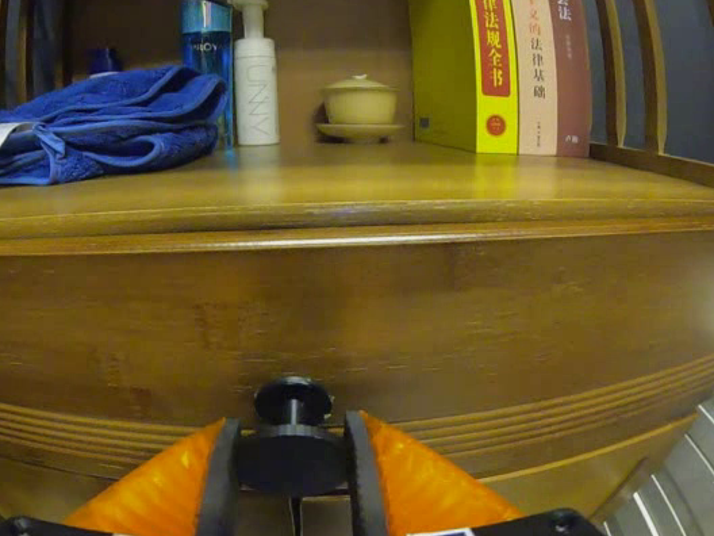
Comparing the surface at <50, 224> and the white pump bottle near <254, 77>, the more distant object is the white pump bottle near <254, 77>.
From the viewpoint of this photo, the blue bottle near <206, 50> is 38.1cm away.
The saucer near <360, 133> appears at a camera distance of 42.2cm.
